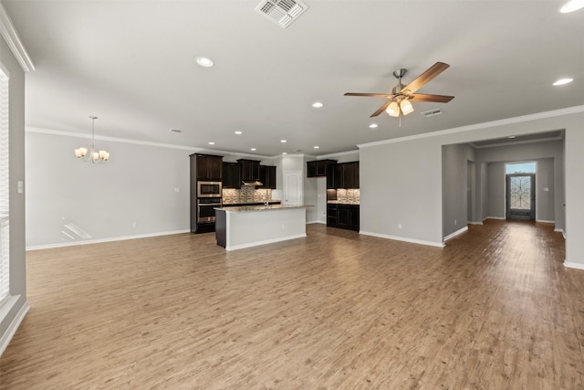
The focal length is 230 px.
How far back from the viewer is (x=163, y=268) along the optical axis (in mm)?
4164

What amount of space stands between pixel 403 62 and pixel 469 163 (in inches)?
326

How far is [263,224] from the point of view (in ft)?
19.6

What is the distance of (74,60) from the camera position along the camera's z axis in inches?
102

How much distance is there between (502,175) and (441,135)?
684 cm

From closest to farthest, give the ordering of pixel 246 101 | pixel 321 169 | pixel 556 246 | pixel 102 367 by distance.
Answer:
pixel 102 367
pixel 246 101
pixel 556 246
pixel 321 169

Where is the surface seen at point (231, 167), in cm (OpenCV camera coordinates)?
(-216, -98, 836)

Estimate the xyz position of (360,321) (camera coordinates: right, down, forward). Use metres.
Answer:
(0.73, 1.34, 2.49)

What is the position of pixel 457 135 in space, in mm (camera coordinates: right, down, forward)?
(3773, -1351, 5340)

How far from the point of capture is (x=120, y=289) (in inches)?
130

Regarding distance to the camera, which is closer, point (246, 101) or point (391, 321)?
point (391, 321)

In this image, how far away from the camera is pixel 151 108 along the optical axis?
4012 mm

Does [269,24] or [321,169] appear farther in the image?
[321,169]

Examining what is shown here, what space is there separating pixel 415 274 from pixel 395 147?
380 cm

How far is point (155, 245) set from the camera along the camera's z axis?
19.1 feet

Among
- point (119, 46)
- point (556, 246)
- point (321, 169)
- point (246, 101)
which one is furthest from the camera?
point (321, 169)

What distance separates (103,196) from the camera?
6.20 meters

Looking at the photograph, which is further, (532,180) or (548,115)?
(532,180)

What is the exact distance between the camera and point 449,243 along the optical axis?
19.7 ft

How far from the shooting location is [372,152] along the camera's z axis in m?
7.00

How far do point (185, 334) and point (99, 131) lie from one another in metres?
5.66

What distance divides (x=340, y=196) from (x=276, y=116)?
207 inches

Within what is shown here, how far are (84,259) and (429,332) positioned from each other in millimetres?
5929
